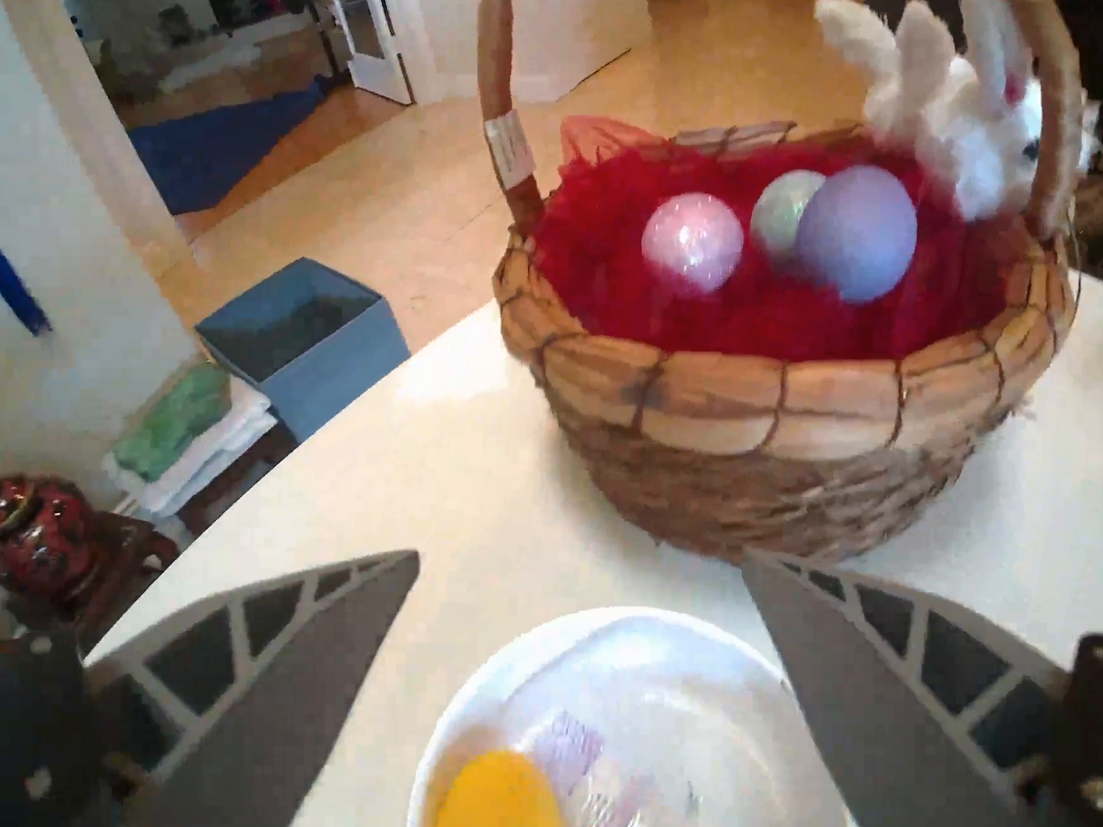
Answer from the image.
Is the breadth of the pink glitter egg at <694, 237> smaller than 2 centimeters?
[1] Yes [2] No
[2]
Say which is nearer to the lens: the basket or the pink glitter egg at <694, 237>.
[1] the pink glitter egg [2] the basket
[2]
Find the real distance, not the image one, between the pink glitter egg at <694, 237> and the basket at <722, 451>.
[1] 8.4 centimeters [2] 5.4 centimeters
[1]
